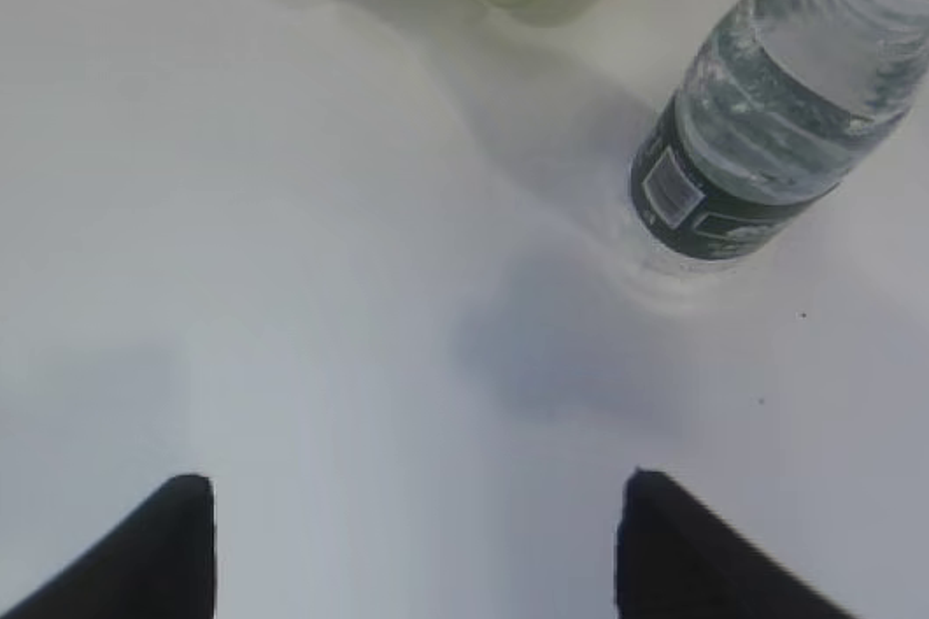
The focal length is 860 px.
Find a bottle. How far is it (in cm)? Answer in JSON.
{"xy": [770, 109], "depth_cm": 24.3}
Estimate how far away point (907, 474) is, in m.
0.332
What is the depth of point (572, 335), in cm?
34.4
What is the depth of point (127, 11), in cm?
37.9
